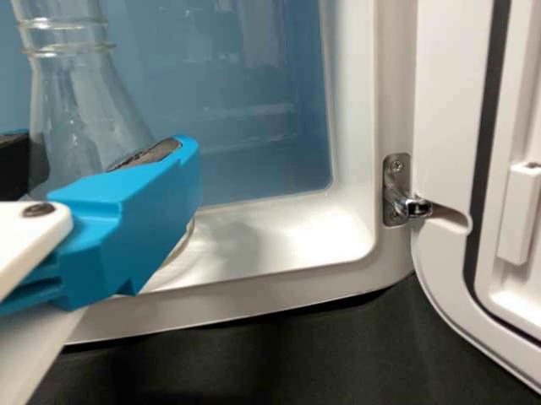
<question>Estimate how far from the lens the spot at pixel 423,47 is. A rough figure will do.</question>
<answer>About 13 cm.</answer>
<question>Is the camera more than 14 cm away from the spot at pixel 166,307?</question>
<answer>Yes.</answer>
<question>Which is closest to the camera between the spot at pixel 509,96 and the spot at pixel 115,391?</question>
<answer>The spot at pixel 509,96.</answer>
